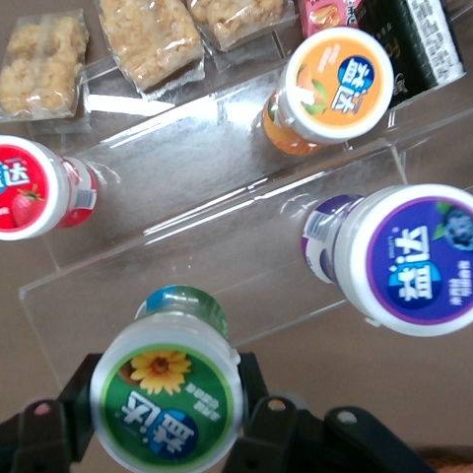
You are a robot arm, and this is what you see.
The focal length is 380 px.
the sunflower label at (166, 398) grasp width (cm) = 4
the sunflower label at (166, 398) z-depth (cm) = 13
